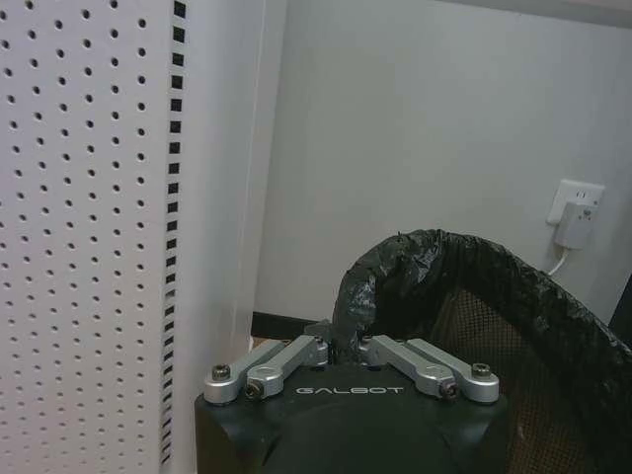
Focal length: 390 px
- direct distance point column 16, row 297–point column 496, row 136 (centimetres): 72.5
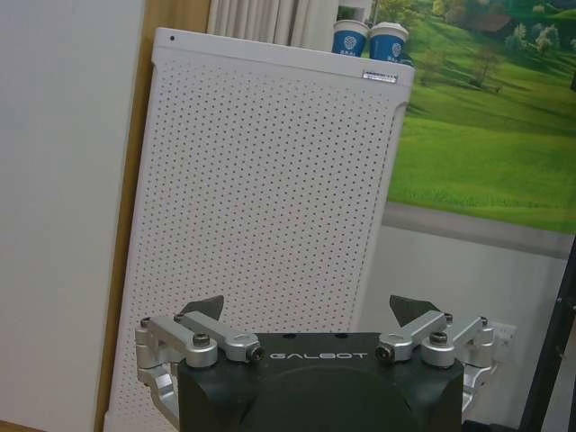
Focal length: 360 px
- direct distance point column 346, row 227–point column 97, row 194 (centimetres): 55.5
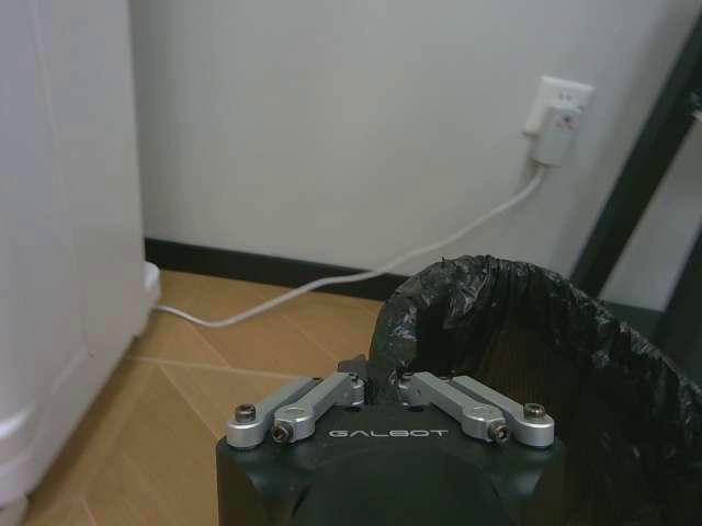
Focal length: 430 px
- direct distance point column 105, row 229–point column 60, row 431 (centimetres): 19.8
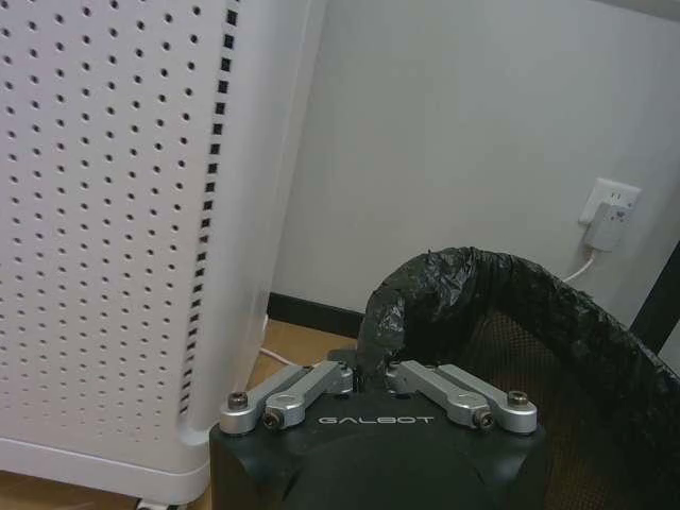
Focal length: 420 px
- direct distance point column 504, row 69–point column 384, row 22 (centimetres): 21.5
